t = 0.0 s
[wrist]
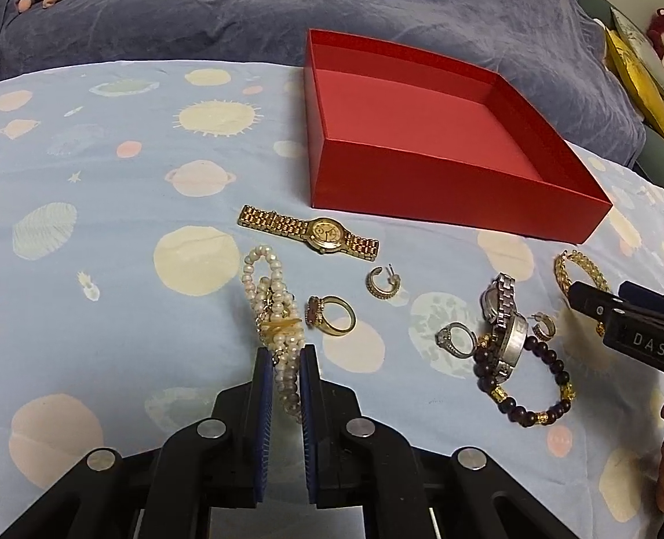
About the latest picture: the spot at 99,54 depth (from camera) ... 62cm
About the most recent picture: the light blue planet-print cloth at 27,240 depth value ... 15cm
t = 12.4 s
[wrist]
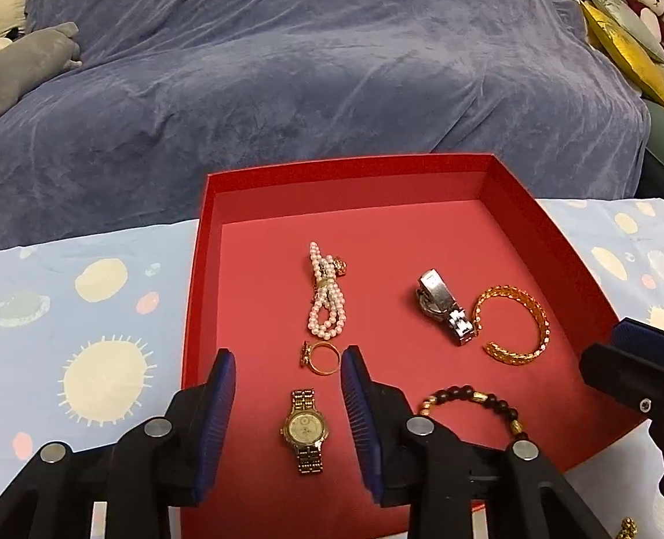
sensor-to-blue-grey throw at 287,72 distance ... 62cm
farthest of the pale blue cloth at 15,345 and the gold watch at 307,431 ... the pale blue cloth
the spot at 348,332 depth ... 22cm
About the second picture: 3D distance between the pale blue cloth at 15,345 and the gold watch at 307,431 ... 23cm
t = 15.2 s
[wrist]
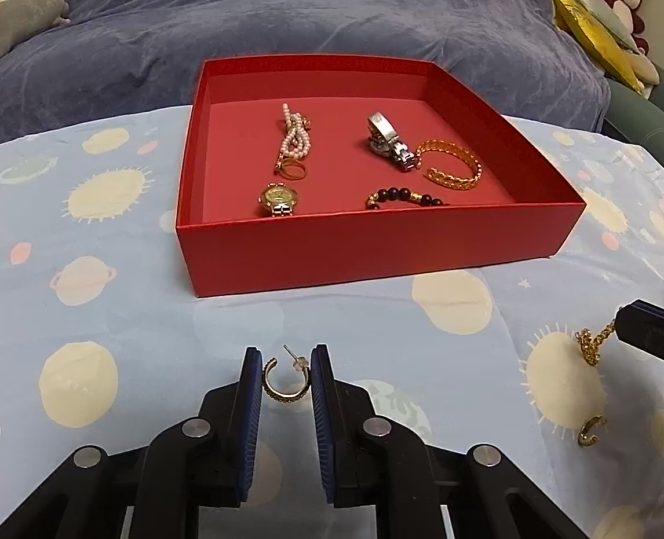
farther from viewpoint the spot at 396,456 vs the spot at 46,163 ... the spot at 46,163
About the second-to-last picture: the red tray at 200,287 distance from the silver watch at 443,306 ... 14cm
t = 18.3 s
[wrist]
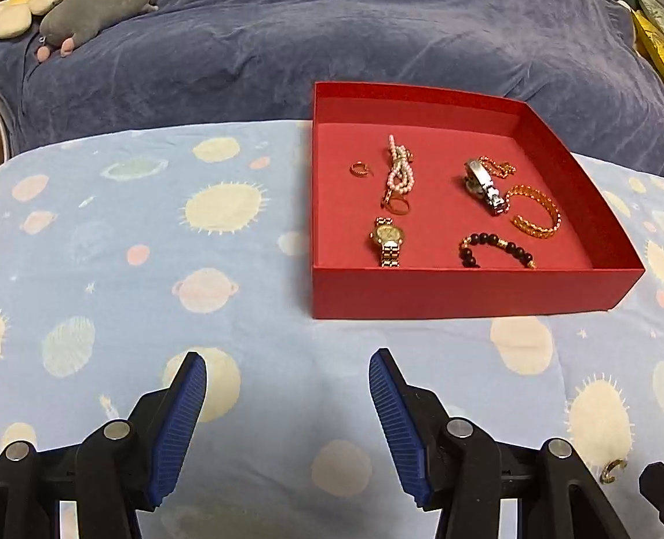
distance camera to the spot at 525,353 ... 20cm
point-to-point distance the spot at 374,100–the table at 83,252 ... 31cm
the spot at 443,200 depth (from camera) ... 29cm
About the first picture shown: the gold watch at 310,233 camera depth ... 19cm
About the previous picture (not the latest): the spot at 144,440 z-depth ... 12cm
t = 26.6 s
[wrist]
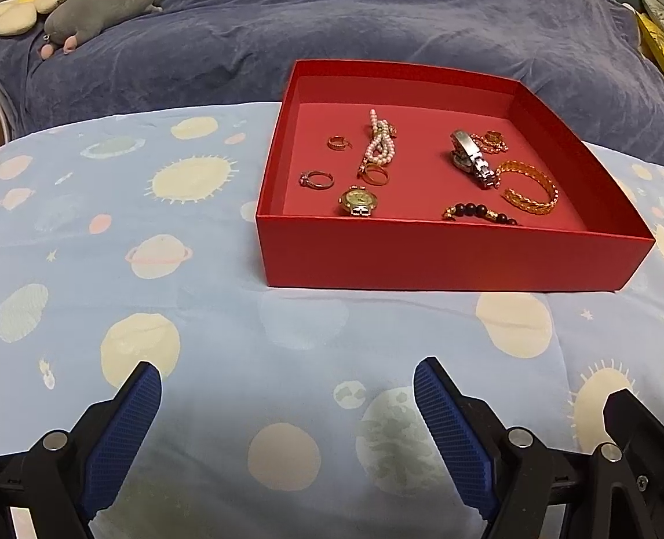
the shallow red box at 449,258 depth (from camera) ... 17cm
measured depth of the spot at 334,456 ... 13cm
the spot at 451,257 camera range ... 17cm
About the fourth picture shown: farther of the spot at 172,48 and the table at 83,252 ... the spot at 172,48
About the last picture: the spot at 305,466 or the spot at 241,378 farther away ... the spot at 241,378
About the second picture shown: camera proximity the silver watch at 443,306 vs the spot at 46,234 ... the silver watch at 443,306
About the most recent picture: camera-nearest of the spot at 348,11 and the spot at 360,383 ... the spot at 360,383
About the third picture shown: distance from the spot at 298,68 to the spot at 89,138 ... 21cm
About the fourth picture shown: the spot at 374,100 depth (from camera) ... 34cm
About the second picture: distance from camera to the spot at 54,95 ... 60cm
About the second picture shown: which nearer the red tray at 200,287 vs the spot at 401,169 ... the red tray at 200,287
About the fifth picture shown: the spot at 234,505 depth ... 11cm
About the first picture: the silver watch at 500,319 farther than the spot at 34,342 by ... 5cm
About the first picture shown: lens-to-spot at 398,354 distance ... 16cm
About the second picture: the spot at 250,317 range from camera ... 22cm
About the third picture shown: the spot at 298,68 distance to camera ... 31cm
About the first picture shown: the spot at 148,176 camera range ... 20cm
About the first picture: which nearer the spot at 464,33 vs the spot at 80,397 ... the spot at 80,397
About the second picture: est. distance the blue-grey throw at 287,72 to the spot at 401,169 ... 48cm
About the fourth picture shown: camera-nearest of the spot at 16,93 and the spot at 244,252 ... the spot at 244,252
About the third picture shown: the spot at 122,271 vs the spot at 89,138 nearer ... the spot at 122,271
